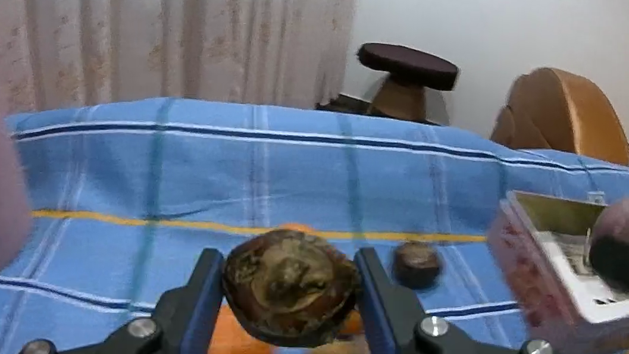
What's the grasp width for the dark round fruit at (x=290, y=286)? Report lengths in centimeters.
I'd say 4.2 centimeters.
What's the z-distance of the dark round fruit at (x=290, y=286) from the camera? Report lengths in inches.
Approximately 4.0 inches.
